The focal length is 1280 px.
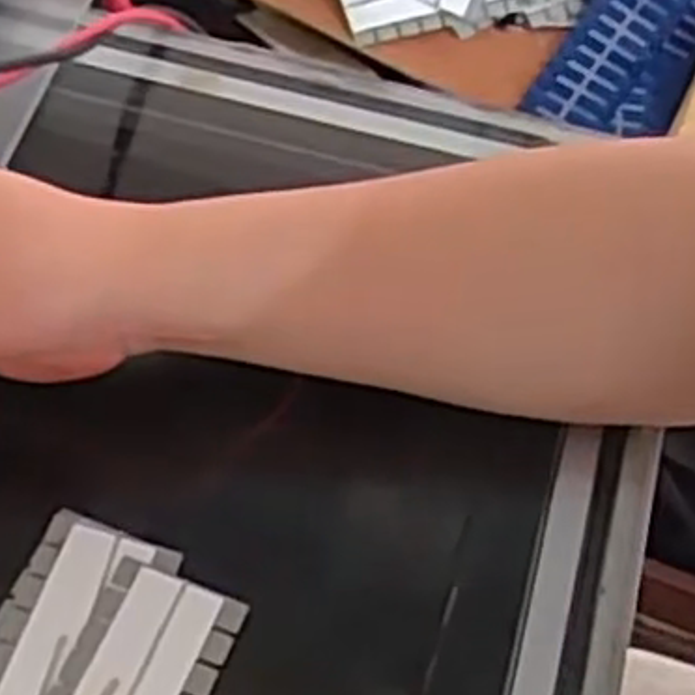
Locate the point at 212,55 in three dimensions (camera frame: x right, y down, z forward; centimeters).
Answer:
(-5.2, -11.1, 49.3)

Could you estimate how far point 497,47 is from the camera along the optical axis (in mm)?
596

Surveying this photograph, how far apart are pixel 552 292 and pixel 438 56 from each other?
249mm

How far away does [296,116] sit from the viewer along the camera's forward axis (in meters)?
0.482

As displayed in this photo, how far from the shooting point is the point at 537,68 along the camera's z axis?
598mm

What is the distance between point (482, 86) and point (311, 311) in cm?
25.8

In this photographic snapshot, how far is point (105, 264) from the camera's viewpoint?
0.344 meters

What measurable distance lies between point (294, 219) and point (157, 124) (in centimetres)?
15.3

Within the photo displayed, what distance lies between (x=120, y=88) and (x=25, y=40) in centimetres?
3.9

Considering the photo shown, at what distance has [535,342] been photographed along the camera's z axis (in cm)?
37.5

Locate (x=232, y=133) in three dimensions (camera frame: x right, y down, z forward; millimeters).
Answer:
(-44, -81, 493)

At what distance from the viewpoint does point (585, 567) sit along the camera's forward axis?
0.380 metres

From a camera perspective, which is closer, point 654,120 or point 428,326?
point 428,326

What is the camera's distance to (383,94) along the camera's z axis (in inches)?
19.22

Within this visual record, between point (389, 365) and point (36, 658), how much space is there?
129 millimetres

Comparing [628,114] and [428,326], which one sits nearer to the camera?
[428,326]

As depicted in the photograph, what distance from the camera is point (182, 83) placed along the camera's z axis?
48.8 centimetres

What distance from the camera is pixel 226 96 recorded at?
1.589 ft

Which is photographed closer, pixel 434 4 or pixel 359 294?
pixel 359 294

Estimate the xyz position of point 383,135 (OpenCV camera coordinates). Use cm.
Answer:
(1.3, -7.8, 48.0)

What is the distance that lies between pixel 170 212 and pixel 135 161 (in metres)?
0.152
